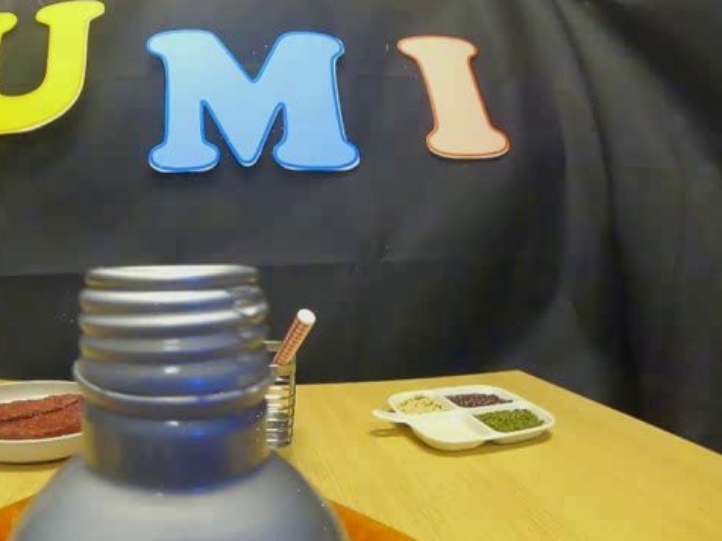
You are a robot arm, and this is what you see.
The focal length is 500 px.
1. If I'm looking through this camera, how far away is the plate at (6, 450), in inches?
10.9 in
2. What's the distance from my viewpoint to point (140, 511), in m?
0.061 m
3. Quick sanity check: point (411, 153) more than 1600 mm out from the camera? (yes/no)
No
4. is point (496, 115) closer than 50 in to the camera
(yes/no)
Yes
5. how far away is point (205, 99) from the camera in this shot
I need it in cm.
72.3 cm
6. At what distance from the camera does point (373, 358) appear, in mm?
777 mm
